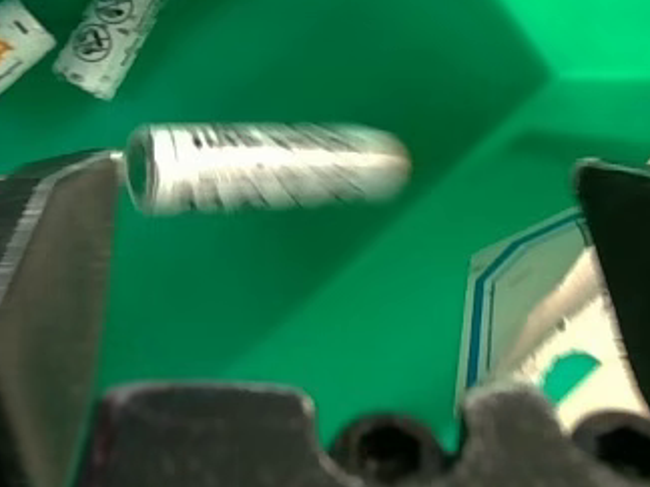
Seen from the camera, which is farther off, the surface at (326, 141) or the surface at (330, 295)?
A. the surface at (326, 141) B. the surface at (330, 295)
B. the surface at (330, 295)
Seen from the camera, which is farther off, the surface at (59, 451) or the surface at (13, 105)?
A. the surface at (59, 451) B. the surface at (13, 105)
B. the surface at (13, 105)
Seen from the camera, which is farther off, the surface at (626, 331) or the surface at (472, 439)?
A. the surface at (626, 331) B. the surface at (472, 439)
A. the surface at (626, 331)
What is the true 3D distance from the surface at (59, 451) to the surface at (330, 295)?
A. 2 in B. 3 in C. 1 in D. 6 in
D. 6 in
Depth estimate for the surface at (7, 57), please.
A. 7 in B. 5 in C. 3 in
A. 7 in
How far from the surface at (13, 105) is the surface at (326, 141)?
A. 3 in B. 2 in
A. 3 in
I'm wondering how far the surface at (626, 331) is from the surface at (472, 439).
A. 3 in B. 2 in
B. 2 in
